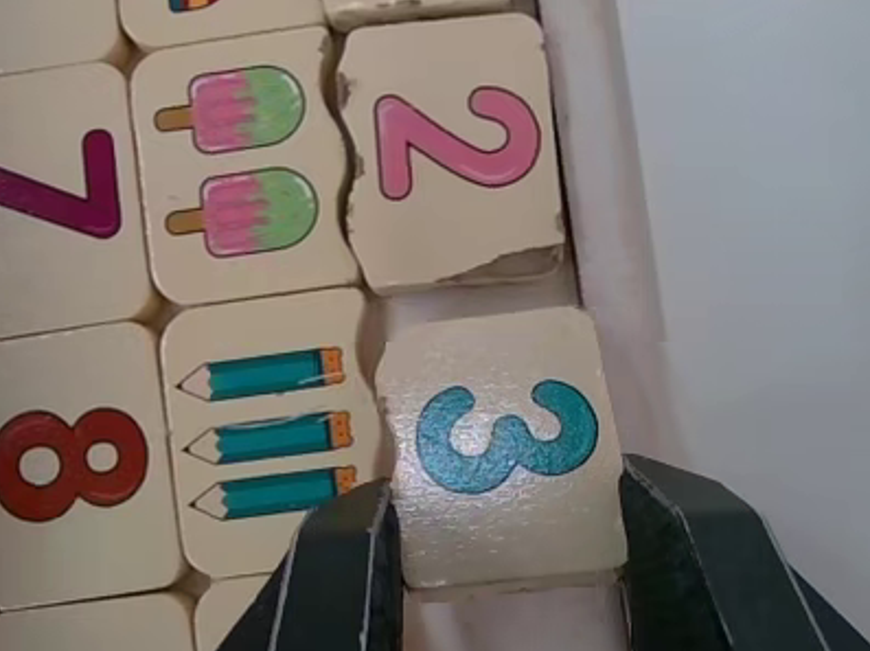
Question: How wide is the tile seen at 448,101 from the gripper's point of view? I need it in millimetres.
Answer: ~26 millimetres

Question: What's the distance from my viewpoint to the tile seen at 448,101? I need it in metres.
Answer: ~0.115 metres

